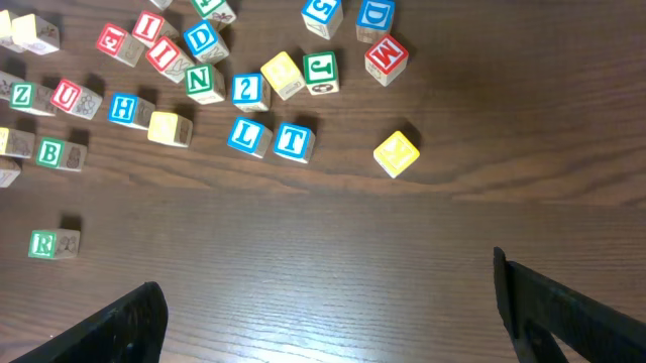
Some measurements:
I'm curious how wide the yellow block at (396,152) is. Tell me briefly.
Close to 3.2 cm.
Please tell me the depth of the yellow block at (396,152) as seen from the camera. Tell me briefly.
Maybe 29.1 cm.
